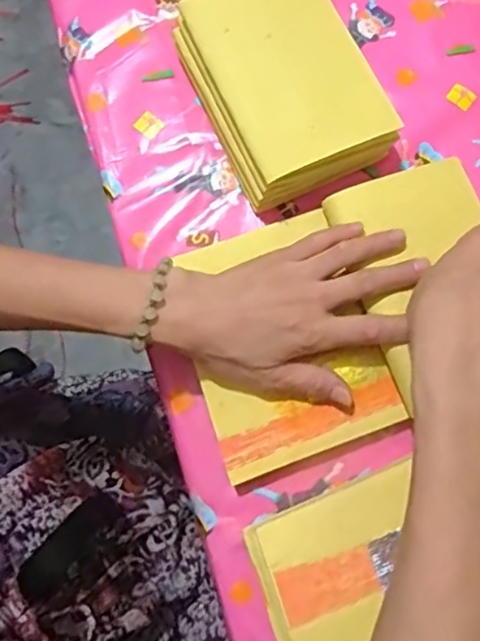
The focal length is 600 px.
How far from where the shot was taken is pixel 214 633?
57.6 centimetres

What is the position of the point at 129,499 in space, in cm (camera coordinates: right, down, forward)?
(-9.6, 15.5, 59.4)

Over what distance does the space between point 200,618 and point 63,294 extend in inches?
13.54

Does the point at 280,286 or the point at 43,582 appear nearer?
the point at 280,286

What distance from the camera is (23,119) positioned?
1310 millimetres

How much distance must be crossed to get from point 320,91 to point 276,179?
0.253ft

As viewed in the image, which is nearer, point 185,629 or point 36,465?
point 36,465

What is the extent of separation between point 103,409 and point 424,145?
1.262 feet

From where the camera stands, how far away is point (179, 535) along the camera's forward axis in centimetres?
60.7

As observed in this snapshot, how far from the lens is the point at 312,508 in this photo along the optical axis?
360mm

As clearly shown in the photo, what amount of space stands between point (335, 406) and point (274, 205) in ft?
0.509

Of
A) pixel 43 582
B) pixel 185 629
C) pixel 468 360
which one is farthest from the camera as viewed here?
pixel 185 629

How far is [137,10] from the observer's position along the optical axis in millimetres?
494

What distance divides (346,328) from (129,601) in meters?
0.280

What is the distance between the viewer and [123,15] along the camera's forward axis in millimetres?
496

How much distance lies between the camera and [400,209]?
428 millimetres

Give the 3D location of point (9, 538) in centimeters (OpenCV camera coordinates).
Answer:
(-15.6, 14.5, 46.7)

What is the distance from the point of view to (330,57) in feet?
1.374

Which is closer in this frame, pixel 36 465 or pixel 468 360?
pixel 468 360

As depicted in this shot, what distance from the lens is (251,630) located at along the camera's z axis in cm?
42.5

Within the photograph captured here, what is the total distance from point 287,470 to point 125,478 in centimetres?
21.9

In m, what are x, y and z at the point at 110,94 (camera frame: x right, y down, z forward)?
(-0.107, -0.188, 0.488)

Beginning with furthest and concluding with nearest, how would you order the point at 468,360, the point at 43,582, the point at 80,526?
the point at 80,526
the point at 43,582
the point at 468,360
